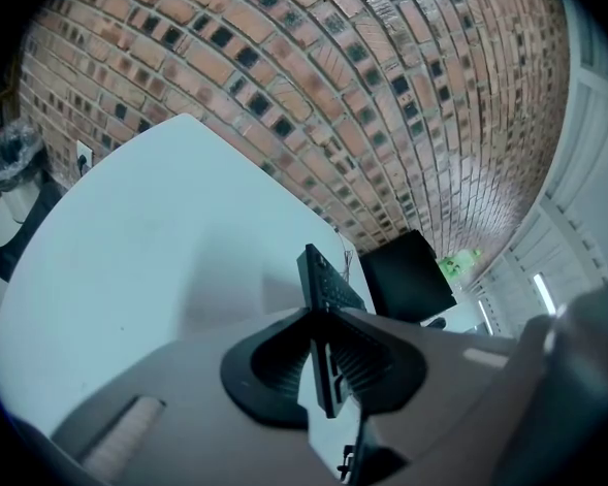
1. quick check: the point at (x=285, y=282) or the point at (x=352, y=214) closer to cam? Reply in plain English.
Going with the point at (x=285, y=282).
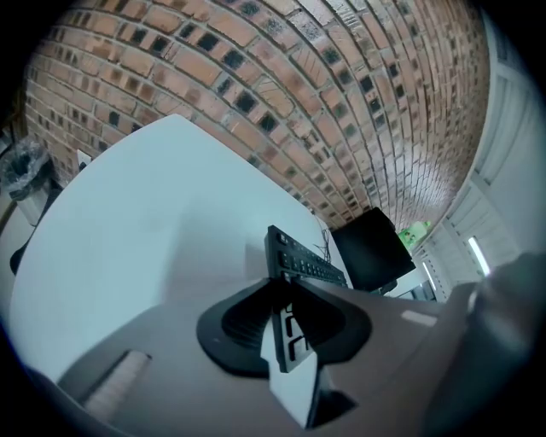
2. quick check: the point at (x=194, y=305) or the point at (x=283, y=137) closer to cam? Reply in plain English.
Going with the point at (x=194, y=305).
